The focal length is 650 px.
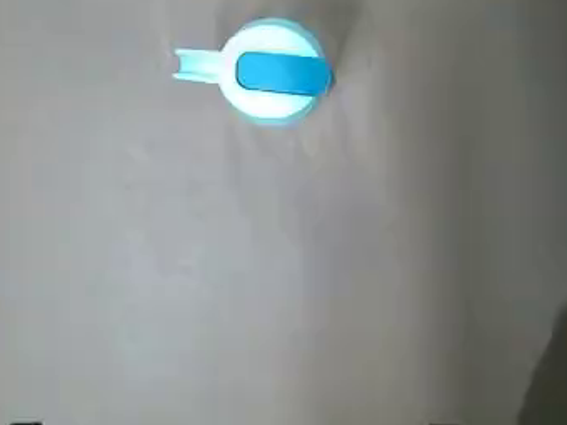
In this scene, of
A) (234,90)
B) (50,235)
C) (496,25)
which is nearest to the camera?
(234,90)

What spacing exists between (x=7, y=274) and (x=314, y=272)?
0.289 m

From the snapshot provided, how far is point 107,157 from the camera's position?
58.1 cm

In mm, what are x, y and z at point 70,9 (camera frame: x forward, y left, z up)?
(557, 183, 175)

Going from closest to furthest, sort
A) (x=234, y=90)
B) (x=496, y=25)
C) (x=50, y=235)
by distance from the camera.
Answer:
(x=234, y=90) < (x=496, y=25) < (x=50, y=235)

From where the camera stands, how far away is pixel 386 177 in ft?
1.901

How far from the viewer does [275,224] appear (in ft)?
1.934

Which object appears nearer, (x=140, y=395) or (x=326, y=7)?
(x=326, y=7)

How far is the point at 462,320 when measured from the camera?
604mm

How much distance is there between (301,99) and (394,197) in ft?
0.745

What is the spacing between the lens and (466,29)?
0.554m

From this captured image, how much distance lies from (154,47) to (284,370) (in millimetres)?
320

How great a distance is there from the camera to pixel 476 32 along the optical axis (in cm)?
55.5

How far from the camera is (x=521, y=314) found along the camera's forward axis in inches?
23.68

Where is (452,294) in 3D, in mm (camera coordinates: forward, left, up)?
(599, -156, -76)

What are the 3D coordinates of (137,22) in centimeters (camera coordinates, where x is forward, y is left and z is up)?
(55.8, 12.6, 16.4)

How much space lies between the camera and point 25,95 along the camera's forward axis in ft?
1.876

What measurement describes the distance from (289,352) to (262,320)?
0.132 ft

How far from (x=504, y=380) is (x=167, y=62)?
16.90 inches

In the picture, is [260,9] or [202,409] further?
[202,409]

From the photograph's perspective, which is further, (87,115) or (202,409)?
(202,409)

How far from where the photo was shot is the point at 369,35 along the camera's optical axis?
1.827ft

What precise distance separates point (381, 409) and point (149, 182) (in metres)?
0.308
